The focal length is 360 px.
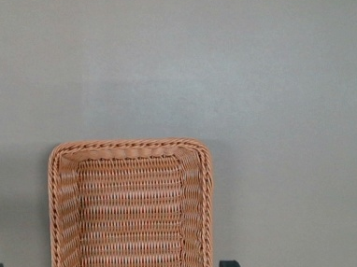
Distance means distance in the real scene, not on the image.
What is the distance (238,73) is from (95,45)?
0.240m

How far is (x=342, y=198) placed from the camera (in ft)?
2.119

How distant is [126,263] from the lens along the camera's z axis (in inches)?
23.53

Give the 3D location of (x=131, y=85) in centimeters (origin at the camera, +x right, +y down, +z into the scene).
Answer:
(-7.8, -7.9, 59.1)

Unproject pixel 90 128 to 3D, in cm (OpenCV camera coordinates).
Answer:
(-14.6, -0.8, 58.5)

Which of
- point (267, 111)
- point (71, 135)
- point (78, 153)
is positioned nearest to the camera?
point (78, 153)

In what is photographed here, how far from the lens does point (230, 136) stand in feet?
2.021

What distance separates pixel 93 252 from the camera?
58.9 centimetres

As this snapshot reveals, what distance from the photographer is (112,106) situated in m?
0.588

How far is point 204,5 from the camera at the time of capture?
601 mm

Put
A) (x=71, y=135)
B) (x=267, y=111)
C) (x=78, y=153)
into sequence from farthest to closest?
1. (x=267, y=111)
2. (x=71, y=135)
3. (x=78, y=153)

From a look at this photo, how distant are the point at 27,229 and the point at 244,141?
0.391 metres

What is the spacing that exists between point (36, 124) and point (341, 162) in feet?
1.694

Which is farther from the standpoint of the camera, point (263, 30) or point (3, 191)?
point (263, 30)

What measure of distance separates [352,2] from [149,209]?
1.583 feet

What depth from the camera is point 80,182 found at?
0.581 m

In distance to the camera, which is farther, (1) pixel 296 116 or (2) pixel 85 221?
(1) pixel 296 116

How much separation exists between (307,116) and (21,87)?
47.7 cm

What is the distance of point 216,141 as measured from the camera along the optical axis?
61.3cm

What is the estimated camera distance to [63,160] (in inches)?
21.11

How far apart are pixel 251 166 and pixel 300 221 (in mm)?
129

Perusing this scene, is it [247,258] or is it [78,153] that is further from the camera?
[247,258]

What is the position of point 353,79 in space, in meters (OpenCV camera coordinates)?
(0.291, -0.091, 0.640)
